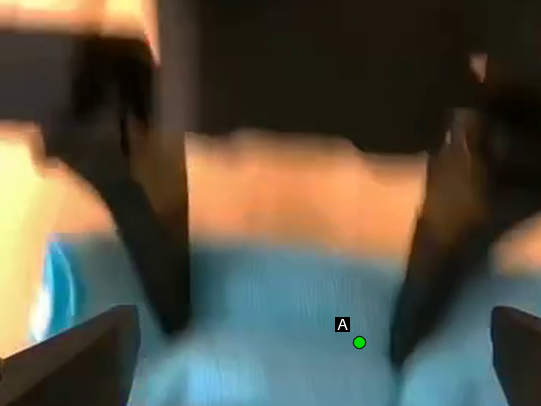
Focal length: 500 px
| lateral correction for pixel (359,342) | Right. |
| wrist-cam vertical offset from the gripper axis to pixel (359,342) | 1.7 inches down. |
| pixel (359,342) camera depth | 7.2 inches. |
